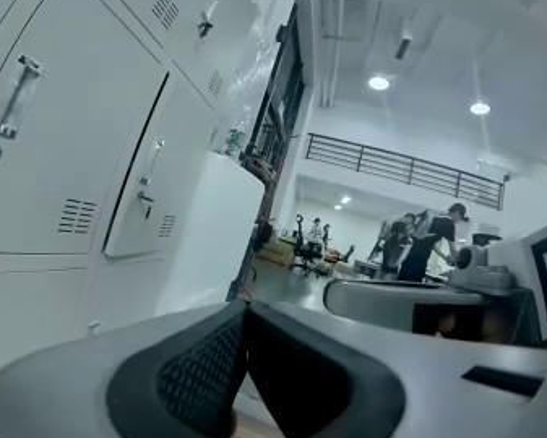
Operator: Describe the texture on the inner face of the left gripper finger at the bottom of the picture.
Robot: It has a dark, grid-like textured surface.
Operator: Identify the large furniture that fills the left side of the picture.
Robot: It is a set of pale metal lockers.
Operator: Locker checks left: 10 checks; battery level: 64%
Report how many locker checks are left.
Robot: There are 10 locker checks left.
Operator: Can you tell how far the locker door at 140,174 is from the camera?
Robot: Somewhere near 18.0 in.
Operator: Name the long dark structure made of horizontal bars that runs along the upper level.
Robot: A railing
